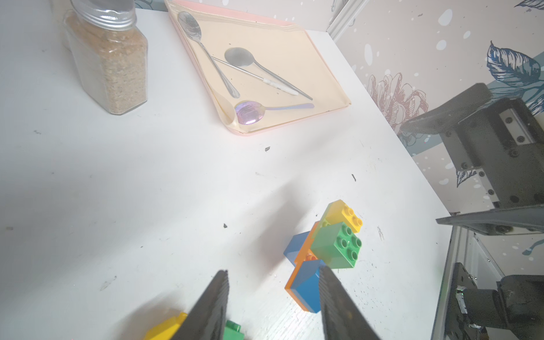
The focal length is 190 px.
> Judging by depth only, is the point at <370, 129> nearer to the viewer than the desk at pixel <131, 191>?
no
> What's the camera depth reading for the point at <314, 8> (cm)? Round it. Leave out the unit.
60
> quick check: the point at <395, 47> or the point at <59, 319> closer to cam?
point at <59, 319>
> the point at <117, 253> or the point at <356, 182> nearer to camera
point at <117, 253>
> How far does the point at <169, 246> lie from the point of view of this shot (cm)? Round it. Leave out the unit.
21
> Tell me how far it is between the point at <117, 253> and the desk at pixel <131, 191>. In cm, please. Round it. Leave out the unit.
6
